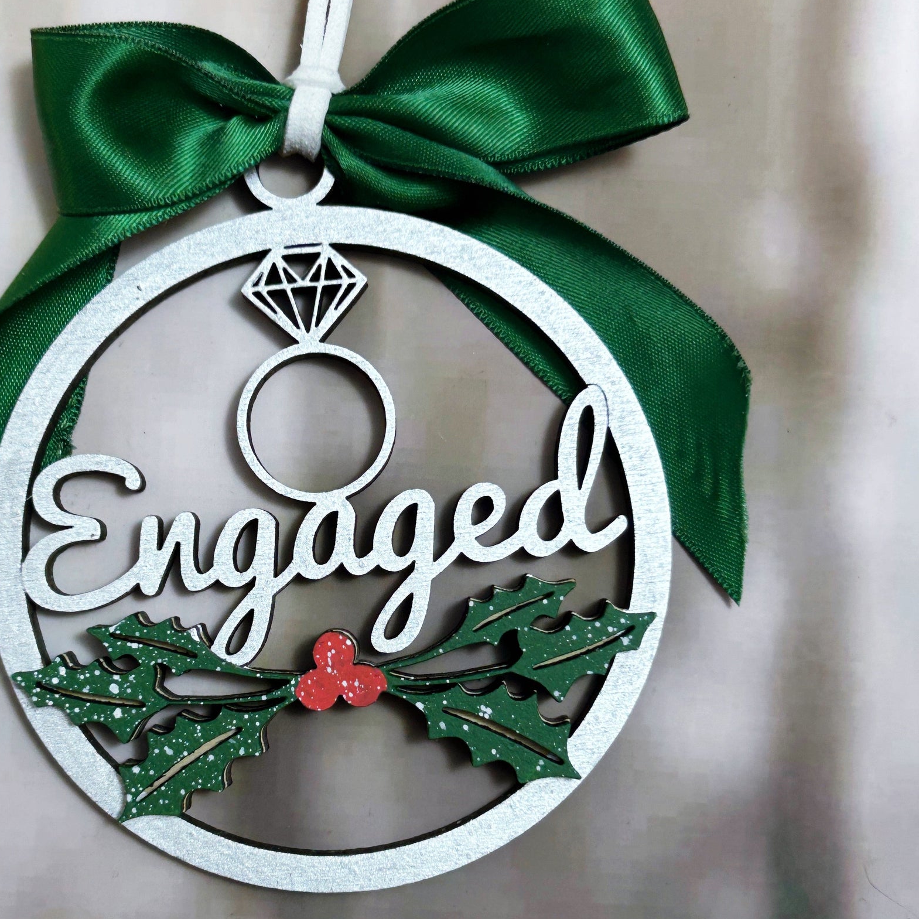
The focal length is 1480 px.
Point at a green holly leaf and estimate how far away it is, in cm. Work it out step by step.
Position in the image: (127, 675)
Opposite edges: (30, 697), (252, 669)
Span in pixels = sqrt((252 - 30)^2 + (697 - 669)^2) = 224 px
Actual span: about 2.9 cm
Depth = focal length * actual span / span in pixels = 1480 * 2.9 / 224 = 19.2 cm
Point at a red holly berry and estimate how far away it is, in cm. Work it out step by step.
Position in the image: (339, 675)
Opposite edges: (302, 675), (388, 682)
Span in pixels = sqrt((388 - 302)^2 + (682 - 675)^2) = 86 px
Actual span: about 1.1 cm
Depth = focal length * actual span / span in pixels = 1480 * 1.1 / 86 = 18.9 cm
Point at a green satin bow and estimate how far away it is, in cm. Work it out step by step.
Position in the image: (393, 159)
Opposite edges: (23, 268), (685, 116)
Span in pixels = sqrt((685 - 23)^2 + (268 - 116)^2) = 679 px
Actual span: about 9.0 cm
Depth = focal length * actual span / span in pixels = 1480 * 9.0 / 679 = 19.6 cm
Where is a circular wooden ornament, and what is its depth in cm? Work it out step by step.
Position in the image: (185, 269)
Opposite edges: (252, 178), (404, 884)
Span in pixels = sqrt((404 - 252)^2 + (884 - 178)^2) = 722 px
Actual span: about 9.6 cm
Depth = focal length * actual span / span in pixels = 1480 * 9.6 / 722 = 19.7 cm
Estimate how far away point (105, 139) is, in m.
0.195
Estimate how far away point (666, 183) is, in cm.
20.5
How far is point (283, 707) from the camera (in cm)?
19.6
